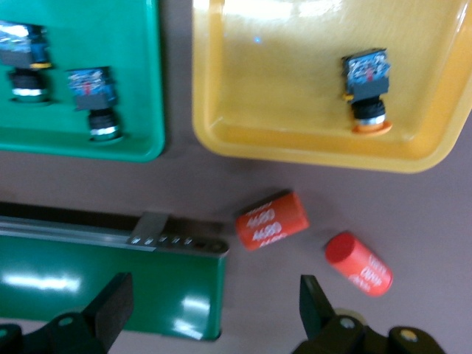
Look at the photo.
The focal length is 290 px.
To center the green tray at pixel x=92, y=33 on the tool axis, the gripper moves 133 millimetres left and 189 millimetres up.
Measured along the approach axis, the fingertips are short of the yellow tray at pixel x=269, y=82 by 148 millimetres.
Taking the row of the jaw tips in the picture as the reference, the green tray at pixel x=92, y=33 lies above it.
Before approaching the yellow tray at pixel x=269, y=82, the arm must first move 45 millimetres right and 142 millimetres up.
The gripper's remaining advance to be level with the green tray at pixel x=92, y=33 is 143 millimetres.
